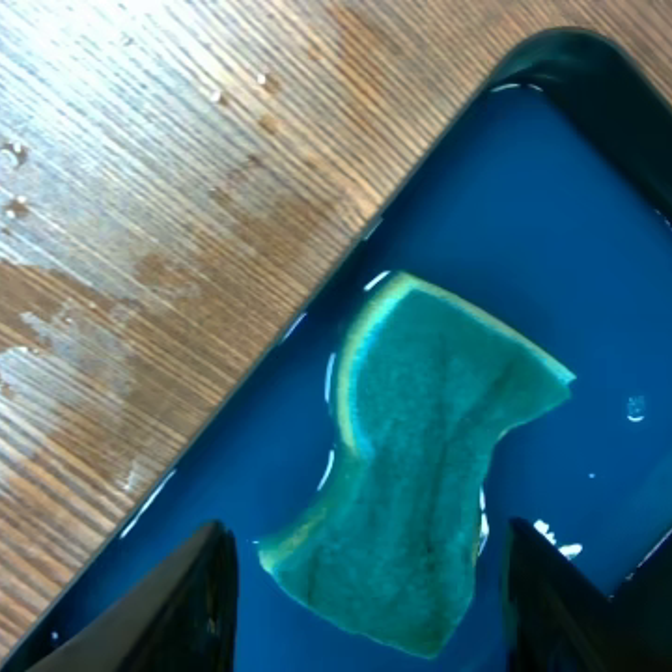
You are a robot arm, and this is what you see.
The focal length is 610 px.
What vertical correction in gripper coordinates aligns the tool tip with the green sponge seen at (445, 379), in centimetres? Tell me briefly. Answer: Go 2.2cm down.
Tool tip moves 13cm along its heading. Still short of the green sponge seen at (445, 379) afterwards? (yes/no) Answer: no
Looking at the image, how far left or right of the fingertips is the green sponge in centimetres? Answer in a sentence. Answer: Measured left/right from the fingertips, the green sponge sits 2.5cm to the right.
